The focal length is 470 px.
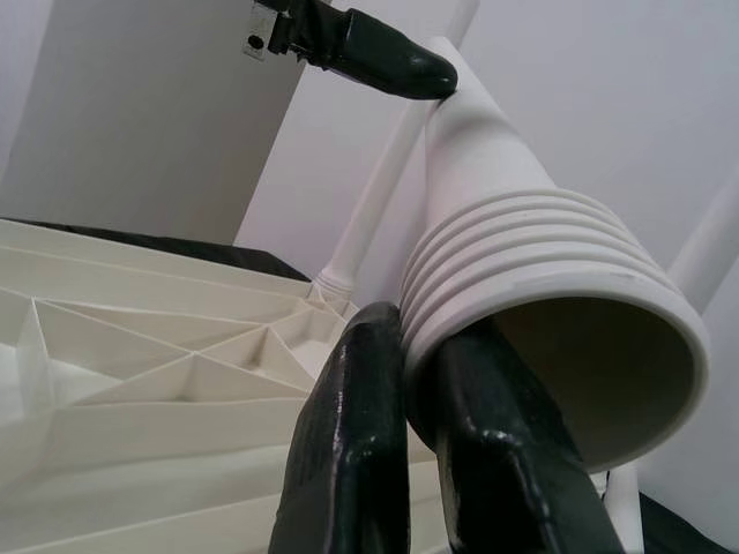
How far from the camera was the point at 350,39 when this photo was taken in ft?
0.62

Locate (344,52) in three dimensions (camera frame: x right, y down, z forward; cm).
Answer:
(-1.1, -8.9, 19.1)

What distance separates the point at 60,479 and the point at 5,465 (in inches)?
0.77

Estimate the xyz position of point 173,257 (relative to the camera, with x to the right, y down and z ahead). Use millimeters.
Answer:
(-161, -10, 382)

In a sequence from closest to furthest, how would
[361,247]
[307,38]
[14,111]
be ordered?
[307,38] → [361,247] → [14,111]

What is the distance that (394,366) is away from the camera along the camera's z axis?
65 millimetres

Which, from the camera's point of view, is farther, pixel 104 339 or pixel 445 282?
pixel 104 339

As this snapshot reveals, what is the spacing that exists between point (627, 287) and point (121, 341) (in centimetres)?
26.9

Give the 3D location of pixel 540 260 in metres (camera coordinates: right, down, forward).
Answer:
(0.025, -0.001, 0.068)

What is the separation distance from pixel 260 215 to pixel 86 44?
43.2 cm

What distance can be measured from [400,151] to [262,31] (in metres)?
0.36

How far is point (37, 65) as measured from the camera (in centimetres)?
81.3

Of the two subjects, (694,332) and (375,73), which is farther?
(375,73)

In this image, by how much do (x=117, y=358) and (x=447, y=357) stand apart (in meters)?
0.25

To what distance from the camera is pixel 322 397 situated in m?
0.06

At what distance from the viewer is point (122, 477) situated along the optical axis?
0.20 m

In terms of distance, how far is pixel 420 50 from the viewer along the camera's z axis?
8.24 inches

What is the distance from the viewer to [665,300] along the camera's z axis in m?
0.07

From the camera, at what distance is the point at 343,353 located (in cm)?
6.8

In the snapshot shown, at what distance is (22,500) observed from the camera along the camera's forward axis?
0.16 m

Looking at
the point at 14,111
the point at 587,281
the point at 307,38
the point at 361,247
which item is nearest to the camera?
the point at 587,281

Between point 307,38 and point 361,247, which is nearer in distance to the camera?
point 307,38

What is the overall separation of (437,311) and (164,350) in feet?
0.80
